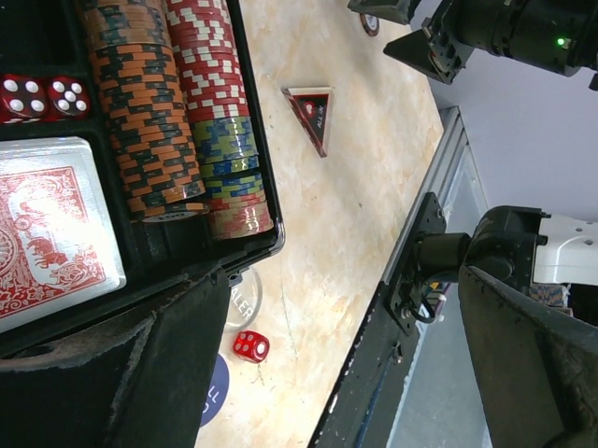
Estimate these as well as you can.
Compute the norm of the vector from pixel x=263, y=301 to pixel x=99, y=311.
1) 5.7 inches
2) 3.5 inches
1
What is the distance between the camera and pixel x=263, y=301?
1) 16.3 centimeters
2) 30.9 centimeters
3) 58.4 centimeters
2
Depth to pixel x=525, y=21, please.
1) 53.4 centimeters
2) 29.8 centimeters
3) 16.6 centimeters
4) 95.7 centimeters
2
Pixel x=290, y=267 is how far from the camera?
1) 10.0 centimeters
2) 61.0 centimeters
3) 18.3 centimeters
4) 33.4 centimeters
4
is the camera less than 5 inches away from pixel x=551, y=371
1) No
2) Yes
2
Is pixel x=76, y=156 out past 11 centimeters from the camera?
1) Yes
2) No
1
